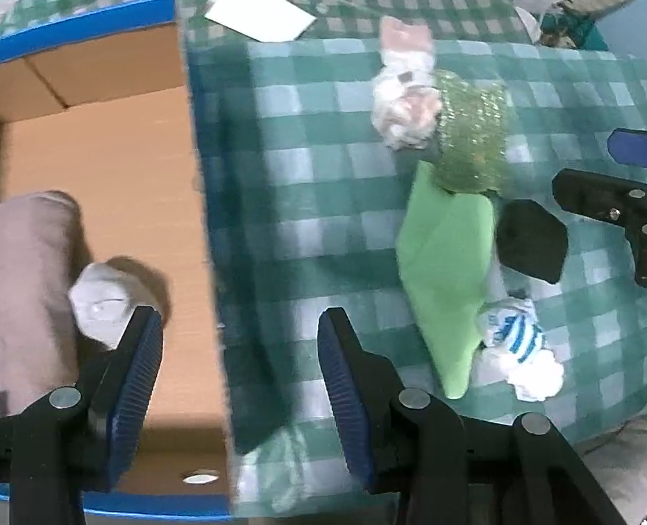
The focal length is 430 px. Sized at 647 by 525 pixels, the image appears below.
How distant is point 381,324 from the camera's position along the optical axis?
1.040 feet

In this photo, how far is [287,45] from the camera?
0.34 m

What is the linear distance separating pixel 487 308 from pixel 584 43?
139.1cm

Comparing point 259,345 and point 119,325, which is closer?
point 119,325

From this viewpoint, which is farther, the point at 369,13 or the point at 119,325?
the point at 369,13

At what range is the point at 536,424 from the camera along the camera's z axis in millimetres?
79

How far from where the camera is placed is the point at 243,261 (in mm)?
310

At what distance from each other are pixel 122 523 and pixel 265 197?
0.89m

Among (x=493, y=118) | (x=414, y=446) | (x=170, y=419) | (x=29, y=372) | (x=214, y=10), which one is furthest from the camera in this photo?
(x=214, y=10)

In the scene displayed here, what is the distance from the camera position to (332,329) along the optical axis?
110mm

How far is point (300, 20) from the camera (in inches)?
28.03

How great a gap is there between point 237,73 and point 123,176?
0.13 meters

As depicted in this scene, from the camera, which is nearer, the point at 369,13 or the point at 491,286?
the point at 491,286

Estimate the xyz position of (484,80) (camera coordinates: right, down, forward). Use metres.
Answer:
(0.164, -0.168, 0.366)

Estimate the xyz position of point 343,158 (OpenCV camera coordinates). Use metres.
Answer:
(0.017, -0.082, 0.334)

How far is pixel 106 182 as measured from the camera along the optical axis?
0.30 m

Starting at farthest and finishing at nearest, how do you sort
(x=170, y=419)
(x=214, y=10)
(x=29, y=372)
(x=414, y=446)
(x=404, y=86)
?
(x=214, y=10) > (x=404, y=86) > (x=170, y=419) > (x=29, y=372) > (x=414, y=446)

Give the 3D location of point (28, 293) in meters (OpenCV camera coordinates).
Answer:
(-0.200, 0.027, 0.243)

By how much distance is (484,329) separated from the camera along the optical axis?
306 millimetres

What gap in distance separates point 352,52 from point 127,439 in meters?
0.36

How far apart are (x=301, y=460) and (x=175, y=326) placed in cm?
13.7

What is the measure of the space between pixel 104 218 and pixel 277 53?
206 millimetres

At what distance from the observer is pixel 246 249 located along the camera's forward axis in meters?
0.31
